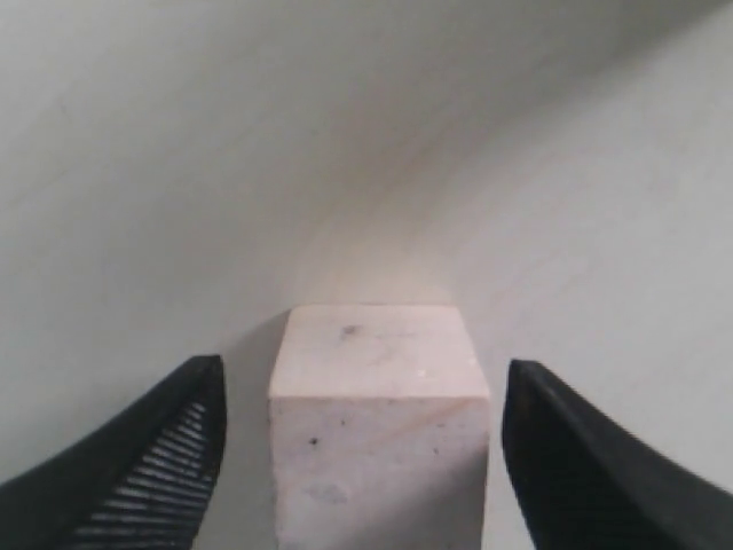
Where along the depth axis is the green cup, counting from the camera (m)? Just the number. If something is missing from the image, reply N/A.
N/A

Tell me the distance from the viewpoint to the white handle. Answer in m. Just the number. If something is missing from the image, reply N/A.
N/A

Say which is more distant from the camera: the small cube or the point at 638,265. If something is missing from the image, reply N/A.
point at 638,265

